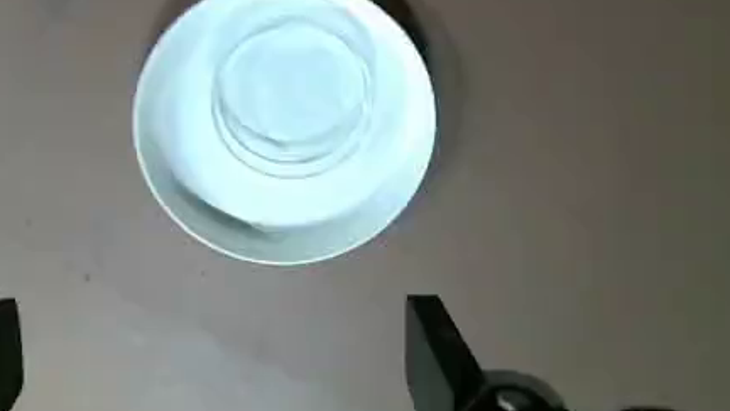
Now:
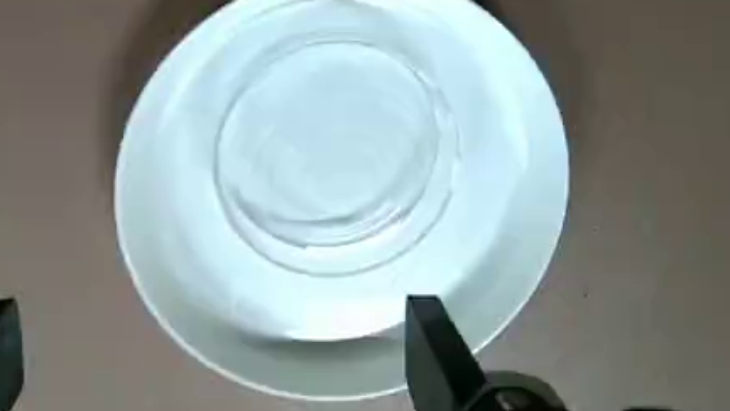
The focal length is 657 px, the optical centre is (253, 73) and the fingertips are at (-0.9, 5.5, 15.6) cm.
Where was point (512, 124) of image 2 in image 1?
[405, 131]
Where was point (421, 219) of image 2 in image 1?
[323, 164]
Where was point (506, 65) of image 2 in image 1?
[417, 91]
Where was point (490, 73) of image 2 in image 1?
[407, 92]
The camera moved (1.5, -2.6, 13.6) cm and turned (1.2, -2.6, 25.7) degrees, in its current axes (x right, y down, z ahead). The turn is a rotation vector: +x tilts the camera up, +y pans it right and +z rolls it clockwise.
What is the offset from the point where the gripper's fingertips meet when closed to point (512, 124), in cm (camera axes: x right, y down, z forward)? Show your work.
Same point in image 1: (405, 131)
Lens distortion: small
Corrected for the turn = (405, 131) rotated by (-1.2, 2.6, -25.7) degrees = (449, 66)
Parallax in x = 449 - 512 = -63 px
Pixels from centre = 449 - 253 = 196 px
Depth = (focal length · move right - pixels from centre · move ahead) / parallax = (657 · 1.5 - 196 · 13.6) / (-63) = (985.5 - 2665.6) / (-63) = -1680.1 / (-63) = 26.7 cm
Right of the camera = (x - centre x) · depth / focal length = (512 - 253) · 26.7 / 657 = 10.5 cm
Down from the camera = (y - centre y) · depth / focal length = (124 - 73) · 26.7 / 657 = 2.1 cm
Offset = (right, down, depth) - fingertips = (10.5, 2.1, 26.7) - (-0.9, 5.5, 15.6) = (11.4, -3.4, 11.1) cm
If I closed now, would that point be between the fingertips? no
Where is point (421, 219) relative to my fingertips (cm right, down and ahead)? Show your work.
Same point in image 1: (323, 164)
Lens distortion: small
Corrected for the turn = (323, 164) rotated by (-1.2, 2.6, -25.7) degrees = (389, 132)
Parallax in y = 132 - 219 = -87 px
Pixels from centre = 132 - 73 = 59 px
Depth = (focal length · move down - pixels from centre · move ahead) / parallax = (657 · (-2.6) - 59 · 13.6) / (-87) = (-1708.2 - 802.4) / (-87) = -2510.6 / (-87) = 28.9 cm
Right of the camera = (x - centre x) · depth / focal length = (421 - 253) · 28.9 / 657 = 7.4 cm
Down from the camera = (y - centre y) · depth / focal length = (219 - 73) · 28.9 / 657 = 6.4 cm
Offset = (right, down, depth) - fingertips = (7.4, 6.4, 28.9) - (-0.9, 5.5, 15.6) = (8.3, 0.9, 13.3) cm
If I closed now, would that point be between the fingertips? no
